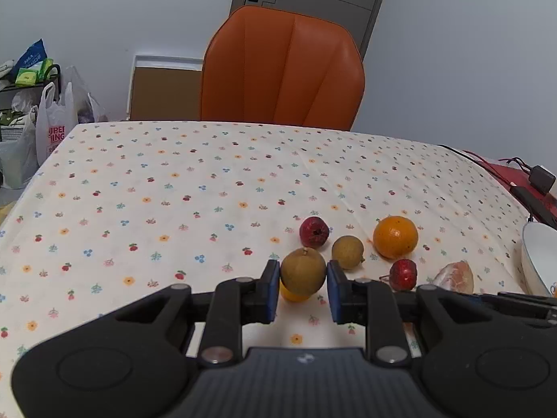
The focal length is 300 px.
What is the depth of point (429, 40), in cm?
124.9
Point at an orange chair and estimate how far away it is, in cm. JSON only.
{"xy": [283, 69], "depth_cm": 86.9}
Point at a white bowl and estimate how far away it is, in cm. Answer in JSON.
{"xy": [549, 262], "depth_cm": 30.5}
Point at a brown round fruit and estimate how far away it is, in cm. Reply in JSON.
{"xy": [348, 252], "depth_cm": 22.7}
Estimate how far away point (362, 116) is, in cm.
184.3
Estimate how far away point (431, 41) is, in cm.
123.8
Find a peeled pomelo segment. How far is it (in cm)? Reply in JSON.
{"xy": [455, 278], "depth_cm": 22.6}
